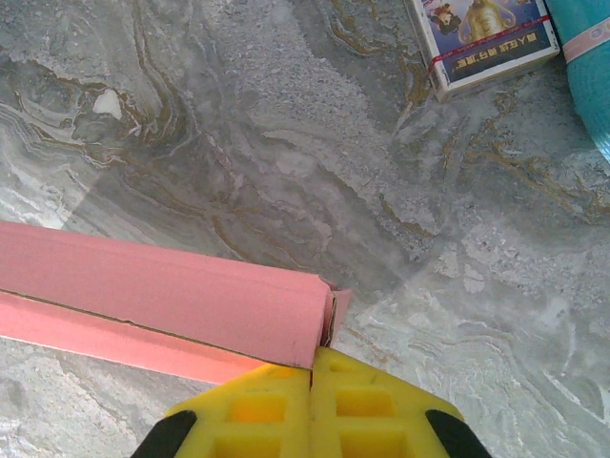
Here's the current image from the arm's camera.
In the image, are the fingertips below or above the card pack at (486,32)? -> Below.
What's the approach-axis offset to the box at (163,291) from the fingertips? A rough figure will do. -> 16 mm.
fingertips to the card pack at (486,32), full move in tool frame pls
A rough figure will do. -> Right by 94 mm; up by 83 mm; forward by 149 mm.
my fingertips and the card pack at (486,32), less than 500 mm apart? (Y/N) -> Y.
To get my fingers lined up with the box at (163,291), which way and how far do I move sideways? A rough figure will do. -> Left by 40 mm.
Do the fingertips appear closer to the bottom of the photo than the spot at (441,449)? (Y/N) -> N.
